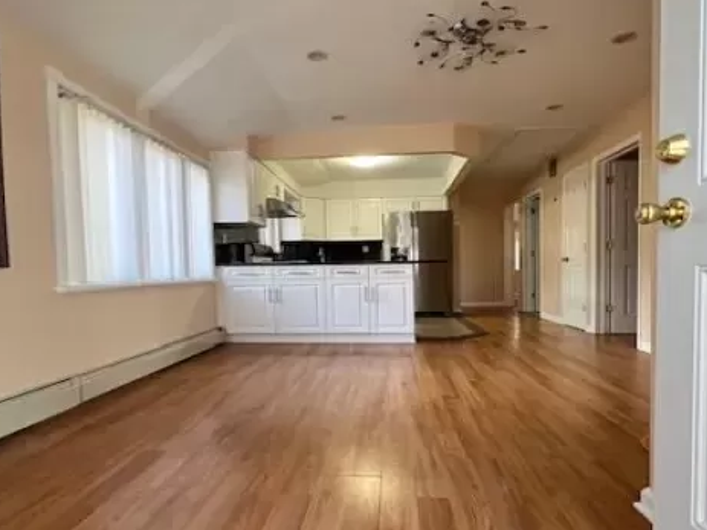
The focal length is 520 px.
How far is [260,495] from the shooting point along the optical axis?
1.63 m

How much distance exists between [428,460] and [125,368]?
232 cm

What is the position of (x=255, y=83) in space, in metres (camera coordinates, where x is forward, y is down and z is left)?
(3.91, -1.35, 0.73)

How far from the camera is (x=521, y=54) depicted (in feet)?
11.4

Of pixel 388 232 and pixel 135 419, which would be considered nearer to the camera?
pixel 135 419

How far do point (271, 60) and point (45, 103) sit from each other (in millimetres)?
1419

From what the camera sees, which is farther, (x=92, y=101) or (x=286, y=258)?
(x=286, y=258)

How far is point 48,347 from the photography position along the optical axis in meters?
2.64

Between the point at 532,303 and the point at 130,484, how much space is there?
25.4 feet

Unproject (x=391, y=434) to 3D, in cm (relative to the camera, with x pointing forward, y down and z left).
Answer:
(224, 75, -16)

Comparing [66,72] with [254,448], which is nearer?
[254,448]

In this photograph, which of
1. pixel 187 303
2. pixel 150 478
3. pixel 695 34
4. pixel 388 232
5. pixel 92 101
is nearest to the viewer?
pixel 695 34

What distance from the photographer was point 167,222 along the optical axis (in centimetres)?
430

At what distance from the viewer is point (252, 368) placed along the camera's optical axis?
385cm

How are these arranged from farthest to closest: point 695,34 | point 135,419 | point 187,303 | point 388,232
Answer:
point 388,232 > point 187,303 > point 135,419 > point 695,34

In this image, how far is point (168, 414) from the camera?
2.62 metres

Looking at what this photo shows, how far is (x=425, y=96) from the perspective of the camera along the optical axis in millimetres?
4331

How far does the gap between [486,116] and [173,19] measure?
3010mm

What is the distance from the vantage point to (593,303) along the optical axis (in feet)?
18.5

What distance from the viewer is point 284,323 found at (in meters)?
5.10

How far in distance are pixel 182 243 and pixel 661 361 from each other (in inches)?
165

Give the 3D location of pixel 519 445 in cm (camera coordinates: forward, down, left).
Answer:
(208, 74, -68)

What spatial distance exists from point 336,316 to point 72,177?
2737 millimetres
